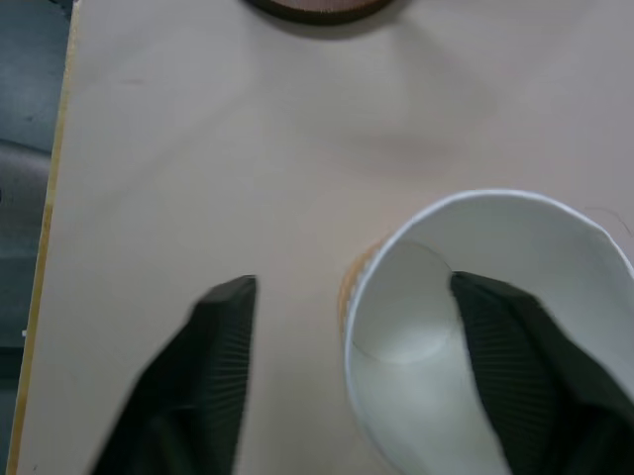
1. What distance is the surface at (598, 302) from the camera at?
112 millimetres
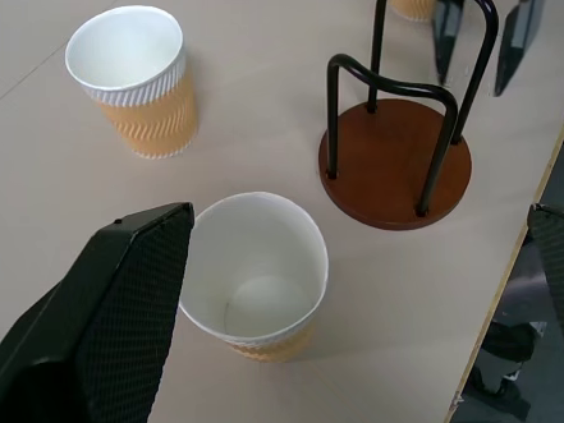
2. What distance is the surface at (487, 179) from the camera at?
338 millimetres
